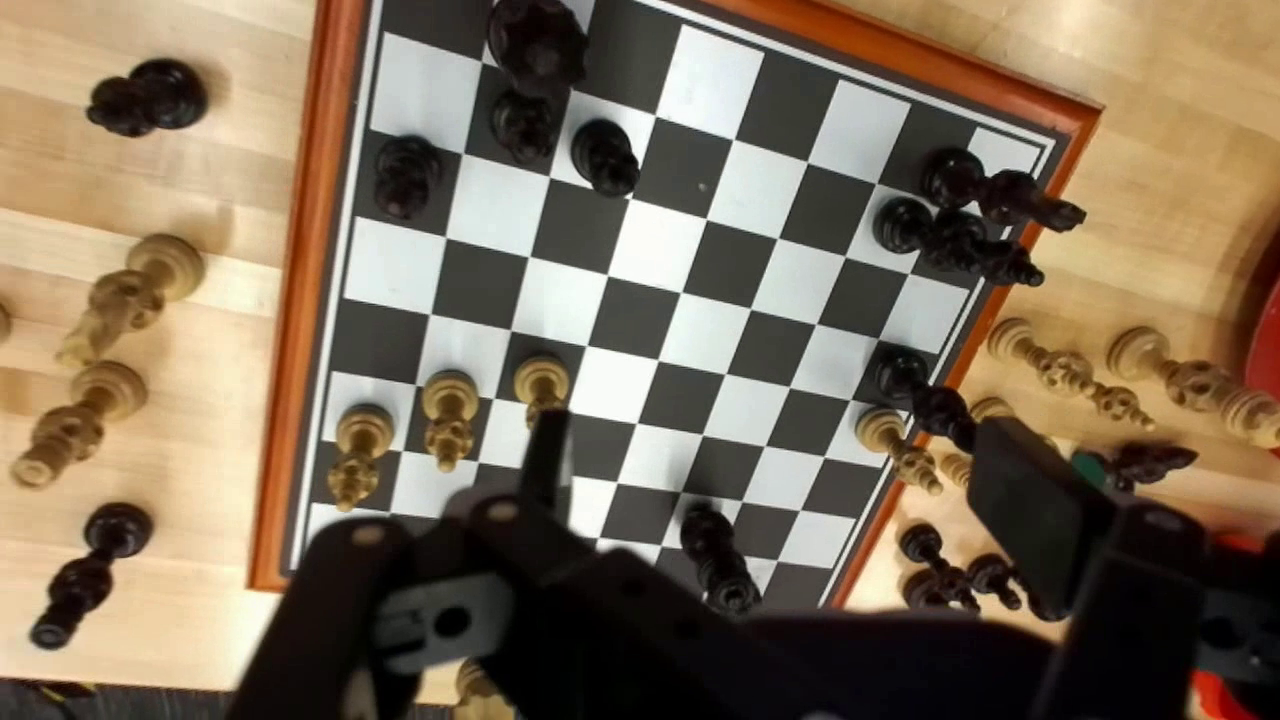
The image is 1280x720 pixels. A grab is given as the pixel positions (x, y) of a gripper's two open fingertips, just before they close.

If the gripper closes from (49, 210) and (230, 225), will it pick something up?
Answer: No

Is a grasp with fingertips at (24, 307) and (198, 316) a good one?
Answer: Yes

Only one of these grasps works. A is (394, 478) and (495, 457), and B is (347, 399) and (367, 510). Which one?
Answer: B

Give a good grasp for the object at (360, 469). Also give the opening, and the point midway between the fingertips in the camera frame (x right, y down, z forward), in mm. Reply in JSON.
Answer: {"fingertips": [[313, 445], [403, 466]], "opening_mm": 41, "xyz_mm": [-133, 45, 347]}

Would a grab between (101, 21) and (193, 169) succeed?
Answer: Yes

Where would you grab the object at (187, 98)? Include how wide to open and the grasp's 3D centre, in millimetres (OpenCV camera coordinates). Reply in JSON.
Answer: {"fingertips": [[120, 42], [182, 151]], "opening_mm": 42, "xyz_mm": [-193, -104, 289]}

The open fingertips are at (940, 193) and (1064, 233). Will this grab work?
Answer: Yes

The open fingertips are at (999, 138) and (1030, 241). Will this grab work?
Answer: Yes

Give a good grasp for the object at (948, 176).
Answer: [[986, 245], [1038, 149]]

